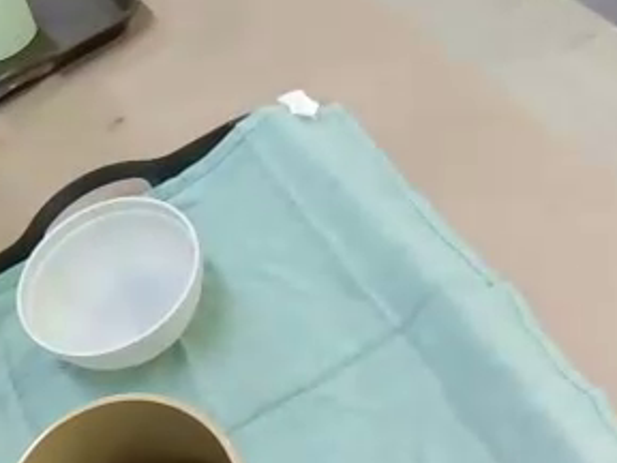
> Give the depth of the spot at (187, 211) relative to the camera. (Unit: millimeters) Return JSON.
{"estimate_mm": 519}
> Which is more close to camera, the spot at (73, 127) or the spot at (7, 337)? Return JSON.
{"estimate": "spot at (7, 337)"}
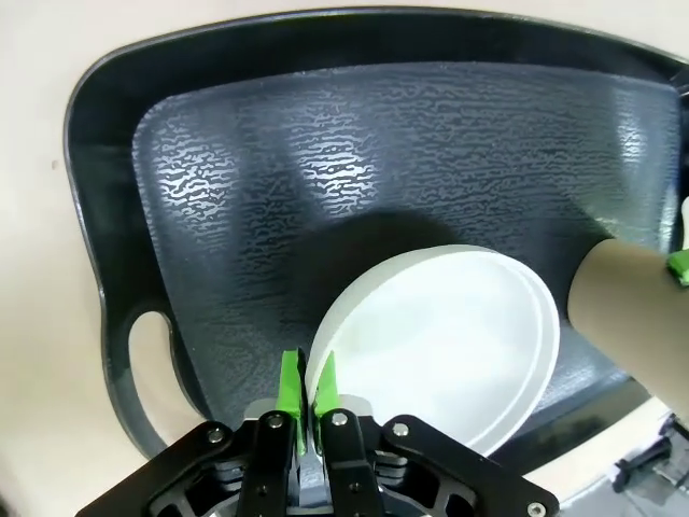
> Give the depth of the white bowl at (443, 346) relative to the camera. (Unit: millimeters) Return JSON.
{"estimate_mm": 172}
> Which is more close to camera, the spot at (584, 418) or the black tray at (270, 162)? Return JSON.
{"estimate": "black tray at (270, 162)"}
